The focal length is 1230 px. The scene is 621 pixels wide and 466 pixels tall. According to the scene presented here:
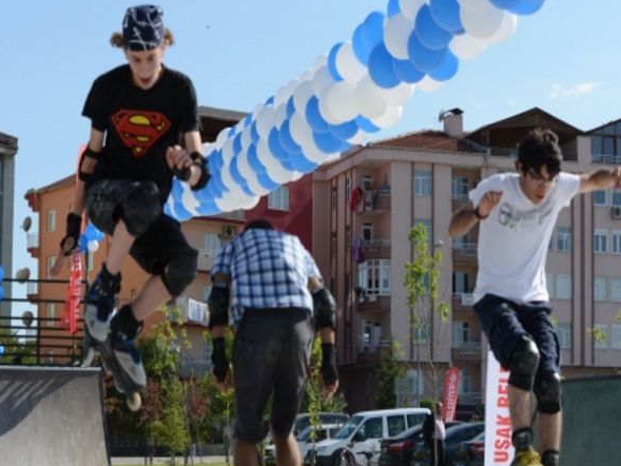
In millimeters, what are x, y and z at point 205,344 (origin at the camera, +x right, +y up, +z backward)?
(-5617, -5929, -65974)

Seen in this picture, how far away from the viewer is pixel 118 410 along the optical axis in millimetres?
56047

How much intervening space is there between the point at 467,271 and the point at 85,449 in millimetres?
54475

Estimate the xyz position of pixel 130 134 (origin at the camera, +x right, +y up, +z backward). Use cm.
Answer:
(-112, 61, -769)

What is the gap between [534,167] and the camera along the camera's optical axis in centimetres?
736

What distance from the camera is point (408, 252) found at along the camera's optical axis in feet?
212

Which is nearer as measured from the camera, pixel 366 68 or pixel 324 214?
pixel 366 68

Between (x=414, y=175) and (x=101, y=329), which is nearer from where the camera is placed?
(x=101, y=329)

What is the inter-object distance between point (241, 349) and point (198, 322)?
188ft

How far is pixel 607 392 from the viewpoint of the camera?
38.3 ft

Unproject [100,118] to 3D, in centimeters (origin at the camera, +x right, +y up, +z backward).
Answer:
(-131, 71, -773)

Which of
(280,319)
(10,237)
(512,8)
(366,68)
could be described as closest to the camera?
(280,319)

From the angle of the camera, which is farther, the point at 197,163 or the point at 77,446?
the point at 77,446

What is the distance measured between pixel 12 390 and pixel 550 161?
813cm

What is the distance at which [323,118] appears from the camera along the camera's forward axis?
12.3m

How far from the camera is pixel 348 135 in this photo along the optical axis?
1250 cm

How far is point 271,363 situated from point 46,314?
65.1 metres

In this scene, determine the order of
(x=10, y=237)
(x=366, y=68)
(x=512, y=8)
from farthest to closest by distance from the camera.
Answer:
(x=10, y=237) → (x=366, y=68) → (x=512, y=8)

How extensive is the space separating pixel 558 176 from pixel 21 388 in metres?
7.97

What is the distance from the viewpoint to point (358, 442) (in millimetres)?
36280

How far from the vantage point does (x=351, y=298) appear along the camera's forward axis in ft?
221

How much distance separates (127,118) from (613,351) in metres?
62.6

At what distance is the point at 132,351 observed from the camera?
785 cm
